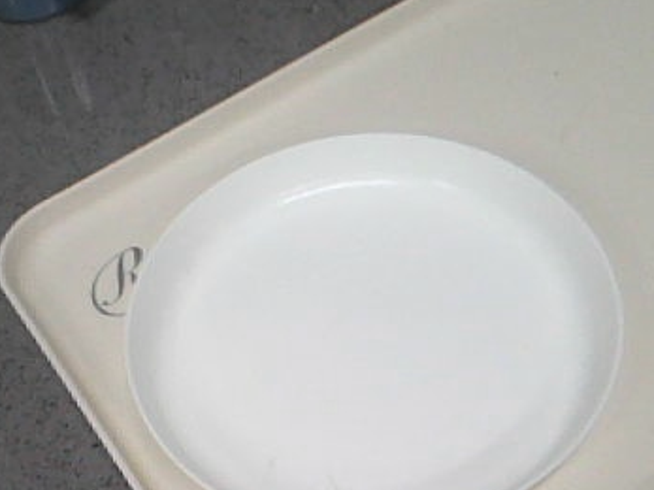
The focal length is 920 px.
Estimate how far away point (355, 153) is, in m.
0.40
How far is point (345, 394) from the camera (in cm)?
34.7
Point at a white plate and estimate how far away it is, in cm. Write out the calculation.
Pixel: (376, 325)
Endpoints: (129, 334), (621, 334)
Size in pixels = 621 - 129 = 492 px
Actual size ≈ 18.1 cm
Depth = focal length × actual size / size in pixels = 920 × 18.1 / 492 = 33.8 cm
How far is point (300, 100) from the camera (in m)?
0.44
